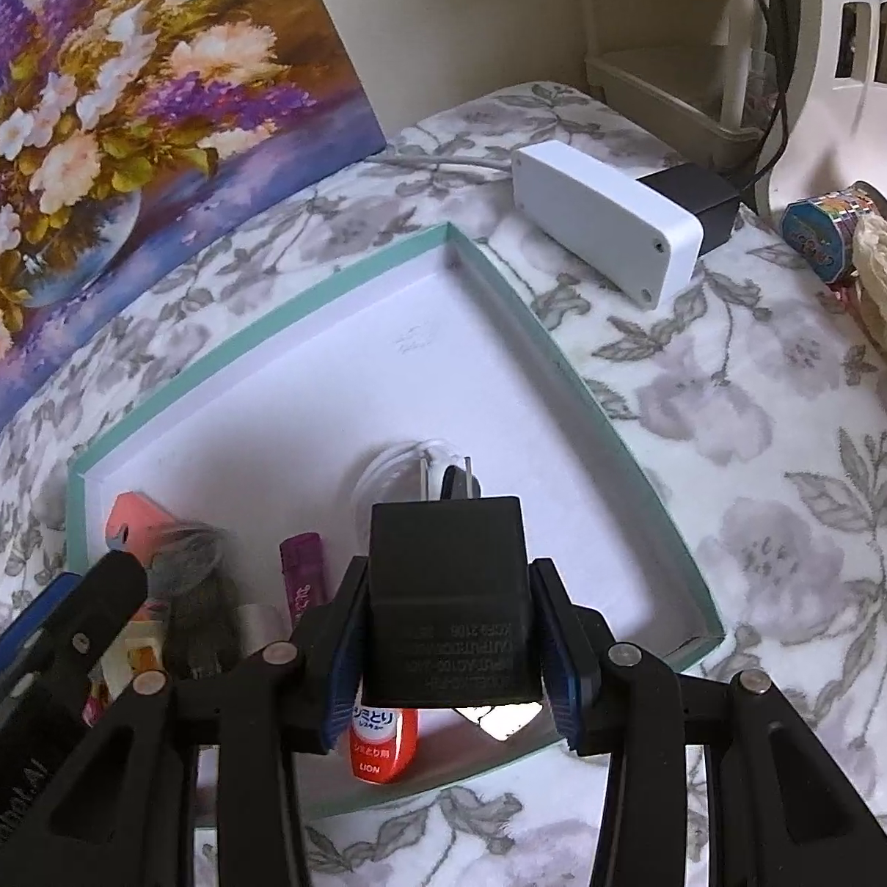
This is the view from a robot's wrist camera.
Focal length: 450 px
For an observer opposite the camera and looking at it, does the black plug adapter @ column 452, row 640 appear to the right of the purple tube @ column 301, row 554?
Answer: no
If a robot mixed up left and right and fetched what it thought was the left one of the purple tube @ column 301, row 554 and the black plug adapter @ column 452, row 640 in this image, which would it bring, the black plug adapter @ column 452, row 640 or the purple tube @ column 301, row 554?
Answer: the black plug adapter
Does the black plug adapter @ column 452, row 640 miss out on being the more distant of it and the purple tube @ column 301, row 554 from the lens?
Answer: yes
Towing the purple tube @ column 301, row 554 and the black plug adapter @ column 452, row 640 away from the lens together, is the purple tube @ column 301, row 554 the trailing one?
Answer: no
